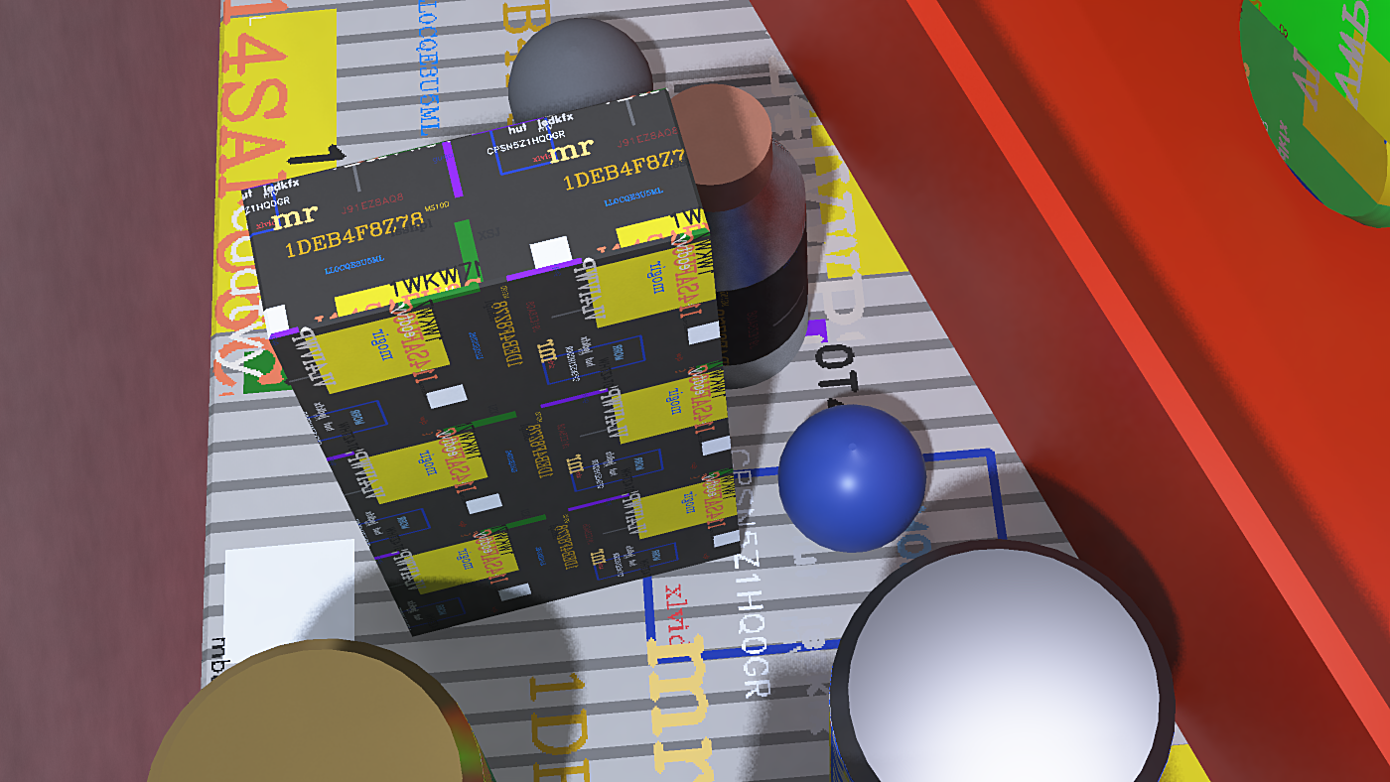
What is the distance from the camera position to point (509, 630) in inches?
24.02

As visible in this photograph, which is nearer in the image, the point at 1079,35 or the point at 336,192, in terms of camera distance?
the point at 336,192

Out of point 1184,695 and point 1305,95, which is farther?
point 1305,95

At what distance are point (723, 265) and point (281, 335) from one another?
6.06 inches

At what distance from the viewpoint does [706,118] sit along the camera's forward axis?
564 mm

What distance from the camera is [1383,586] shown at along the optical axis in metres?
0.599

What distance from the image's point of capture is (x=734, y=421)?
634mm

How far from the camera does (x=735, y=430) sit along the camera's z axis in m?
0.633

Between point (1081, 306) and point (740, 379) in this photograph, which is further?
point (740, 379)

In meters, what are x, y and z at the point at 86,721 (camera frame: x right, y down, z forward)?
(-0.331, 0.180, 1.226)

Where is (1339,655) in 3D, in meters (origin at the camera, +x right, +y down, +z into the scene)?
(0.135, 0.055, 0.469)

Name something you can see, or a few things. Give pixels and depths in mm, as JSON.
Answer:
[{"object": "box", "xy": [509, 356], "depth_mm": 486}]

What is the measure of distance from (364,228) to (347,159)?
8.76 inches

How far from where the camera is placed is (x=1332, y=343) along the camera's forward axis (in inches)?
24.86

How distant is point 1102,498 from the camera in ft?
1.861

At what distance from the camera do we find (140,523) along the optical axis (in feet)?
4.493

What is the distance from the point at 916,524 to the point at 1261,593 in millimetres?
144

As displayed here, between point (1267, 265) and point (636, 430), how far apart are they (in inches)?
8.44
